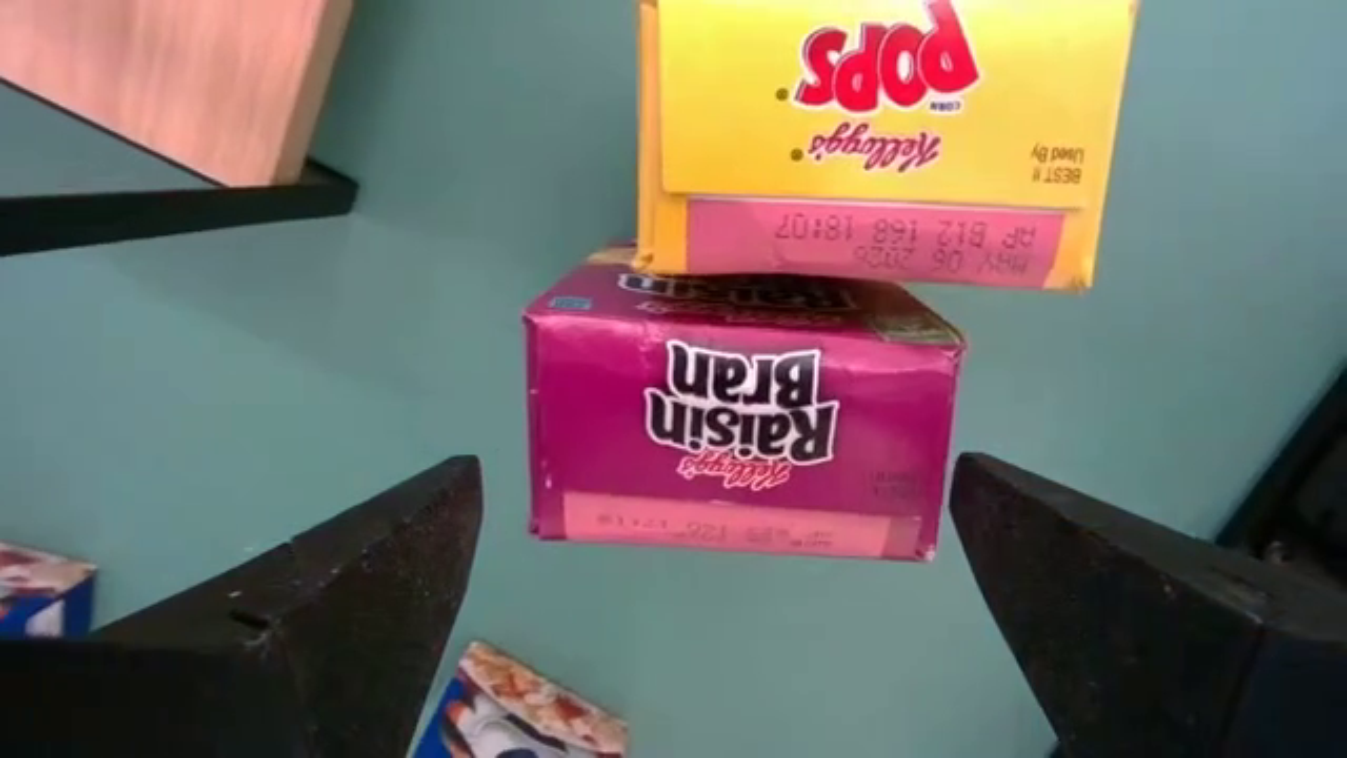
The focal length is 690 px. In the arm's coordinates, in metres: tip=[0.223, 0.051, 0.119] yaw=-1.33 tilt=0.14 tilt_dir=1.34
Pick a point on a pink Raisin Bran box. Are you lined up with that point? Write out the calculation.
Pink Raisin Bran box: at (741, 396)
Going straight down, the gripper lands at: (738, 496)
Gap right in the image ≈ -0.001 m
Gap up in the image ≈ 0.018 m
Image right, in the arm's axes = (cos(yaw), sin(yaw)) = (cos(-1.33), sin(-1.33)) = (0.238, -0.971)
Image up, in the arm's axes = (-sin(yaw), cos(yaw)) = (0.971, 0.238)
Move = gap right * image right + gap up * image up = -0.001 * (0.238, -0.971) + 0.018 * (0.971, 0.238) = (0.017, 0.005) m
Goal = tip + move = (0.223, 0.051) + (0.017, 0.005) = (0.240, 0.056) m
Length of the move = sqrt(0.017^2 + 0.005^2) = 0.018 m
Lined up (within 0.02 m)? 0.018 < 0.02, so yes
